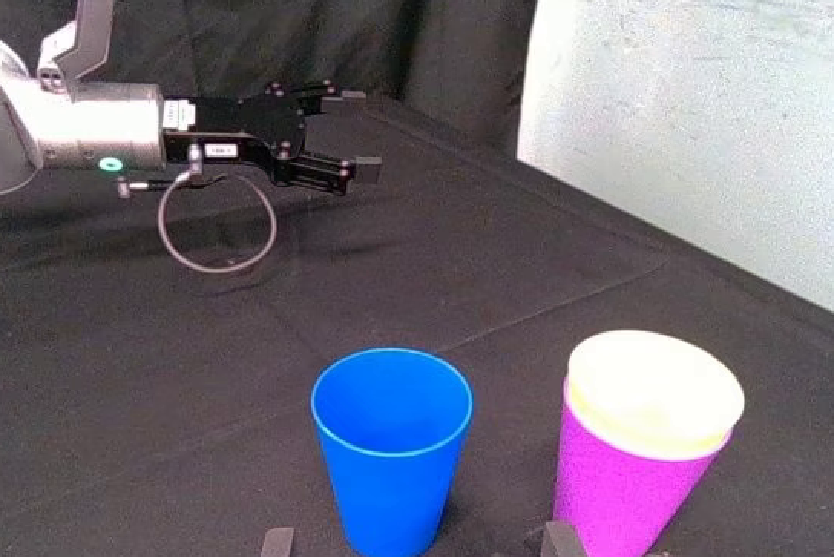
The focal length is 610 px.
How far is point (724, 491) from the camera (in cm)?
30.6
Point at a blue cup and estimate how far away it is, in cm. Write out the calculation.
Location: (391, 407)
Opposite edges: (377, 348), (430, 546)
Size in pixels = √((430 - 377)² + (546 - 348)²) = 205 px
Real size ≈ 9.1 cm
Distance from the camera = focal length · real size / size in pixels = 610 · 9.1 / 205 = 27.1 cm
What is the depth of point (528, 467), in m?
0.319
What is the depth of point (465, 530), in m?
0.288
